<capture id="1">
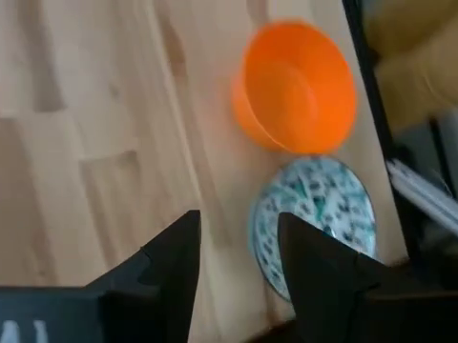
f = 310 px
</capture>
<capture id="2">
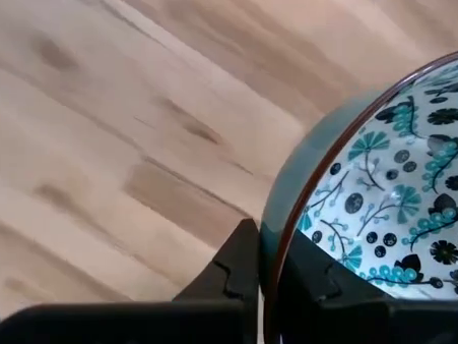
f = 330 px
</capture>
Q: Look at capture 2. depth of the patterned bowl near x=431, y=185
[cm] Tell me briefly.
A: Maybe 15.6 cm.
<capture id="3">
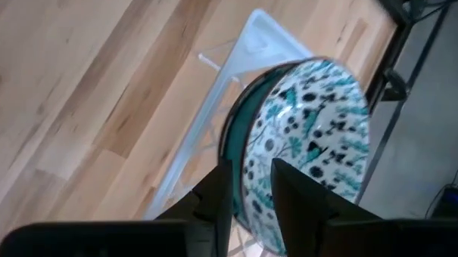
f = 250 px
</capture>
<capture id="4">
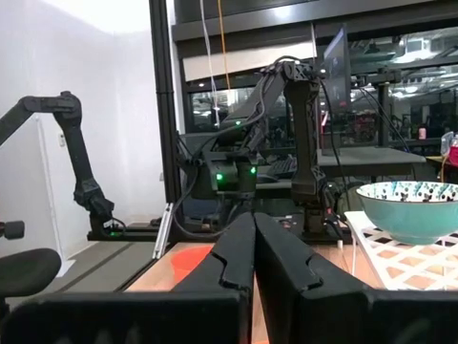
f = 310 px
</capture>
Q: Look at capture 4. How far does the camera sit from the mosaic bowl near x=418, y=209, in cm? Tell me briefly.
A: About 32.3 cm.
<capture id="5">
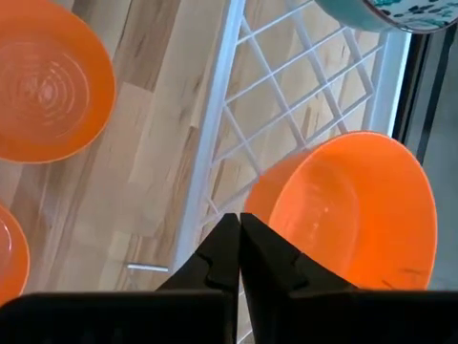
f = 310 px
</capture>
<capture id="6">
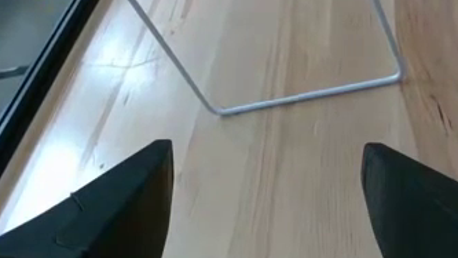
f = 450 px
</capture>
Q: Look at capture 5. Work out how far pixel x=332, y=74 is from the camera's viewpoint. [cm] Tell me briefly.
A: The depth is 39.6 cm.
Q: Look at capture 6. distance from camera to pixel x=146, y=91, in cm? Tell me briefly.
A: About 36.7 cm.
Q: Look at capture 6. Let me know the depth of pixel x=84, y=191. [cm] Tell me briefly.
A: It's about 7.8 cm away.
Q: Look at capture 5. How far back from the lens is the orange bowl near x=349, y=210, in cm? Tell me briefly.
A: Somewhere near 19.6 cm.
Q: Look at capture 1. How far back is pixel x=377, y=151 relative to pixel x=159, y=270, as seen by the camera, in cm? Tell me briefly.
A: Just about 31.4 cm.
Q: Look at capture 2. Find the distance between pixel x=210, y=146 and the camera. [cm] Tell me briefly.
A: That's 28.4 cm.
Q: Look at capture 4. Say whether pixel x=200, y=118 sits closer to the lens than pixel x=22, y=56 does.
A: No
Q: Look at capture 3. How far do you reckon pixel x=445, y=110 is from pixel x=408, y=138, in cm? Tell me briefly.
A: Straight line: 47.0 cm.
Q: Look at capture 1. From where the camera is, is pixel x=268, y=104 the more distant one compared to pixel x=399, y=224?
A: No
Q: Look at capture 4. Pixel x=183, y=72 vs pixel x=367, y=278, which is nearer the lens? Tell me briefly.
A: Going with pixel x=367, y=278.
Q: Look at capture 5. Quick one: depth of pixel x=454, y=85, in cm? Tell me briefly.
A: It's roughly 178.4 cm from the lens.
